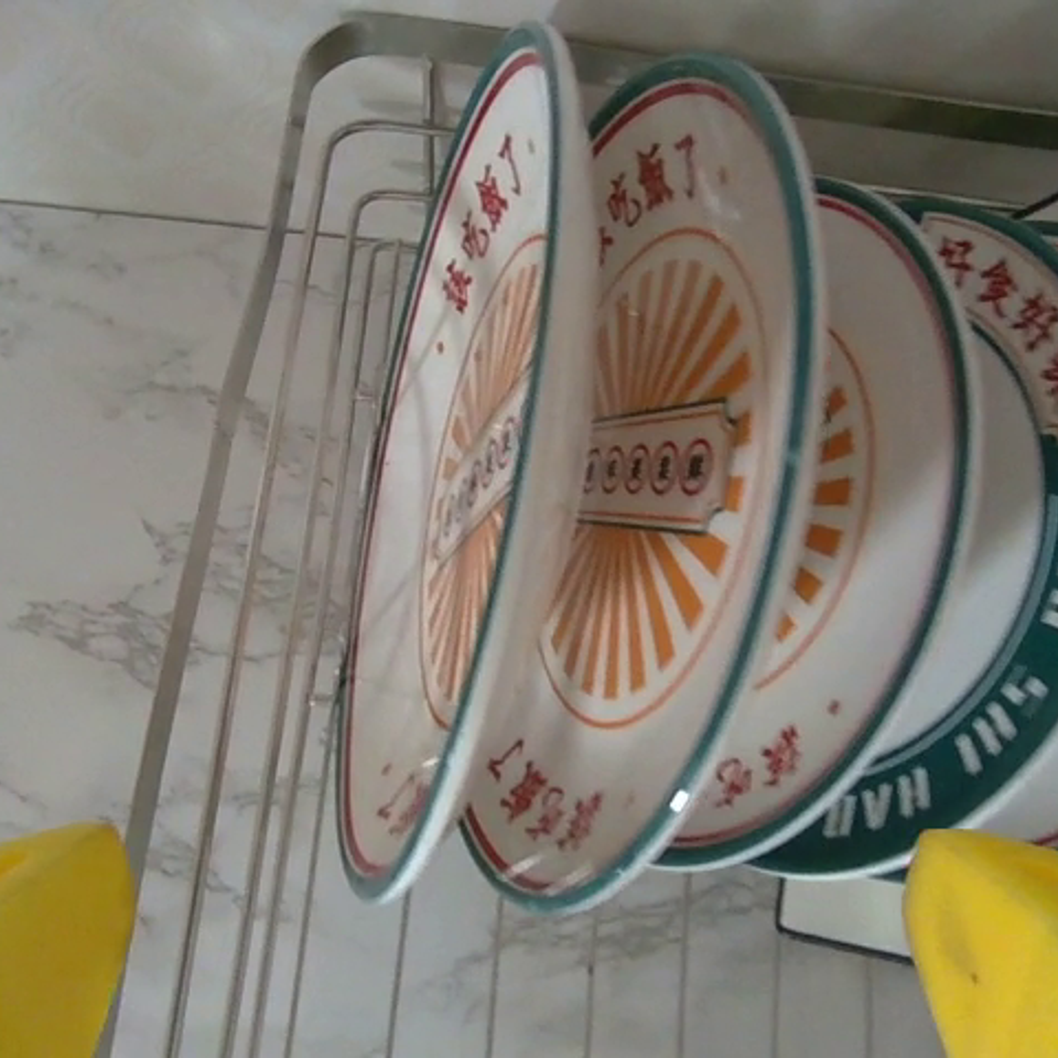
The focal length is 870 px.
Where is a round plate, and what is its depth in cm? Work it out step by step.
Pixel: (1034, 616)
Edges: (918, 834), (1053, 250)
Apparent size = √((1053 − 918)² + (834 − 250)²) = 599 px
Real size ≈ 13.0 cm
Depth = focal length × real size / apparent size = 870 × 13.0 / 599 = 18.9 cm
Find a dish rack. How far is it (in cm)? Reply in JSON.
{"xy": [1030, 153], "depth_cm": 27.6}
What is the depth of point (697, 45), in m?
0.252
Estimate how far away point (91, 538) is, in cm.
31.6
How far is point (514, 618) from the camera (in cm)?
12.4
